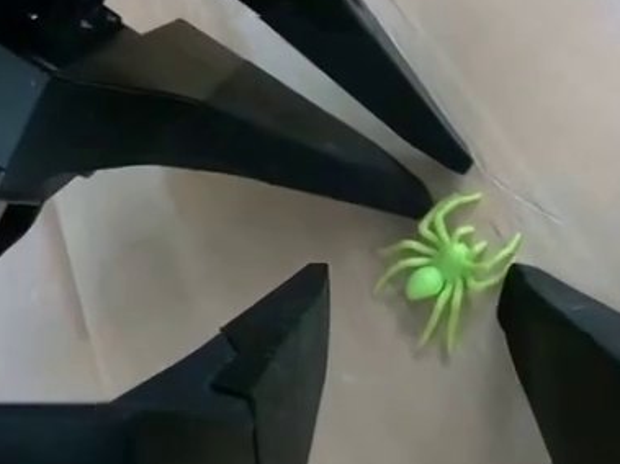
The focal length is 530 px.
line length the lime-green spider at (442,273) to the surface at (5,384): 147 millimeters
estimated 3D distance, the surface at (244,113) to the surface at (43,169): 34 millimeters
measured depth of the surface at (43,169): 94 millimeters
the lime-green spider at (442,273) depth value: 111 millimeters
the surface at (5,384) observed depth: 183 millimeters
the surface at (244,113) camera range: 100 millimeters
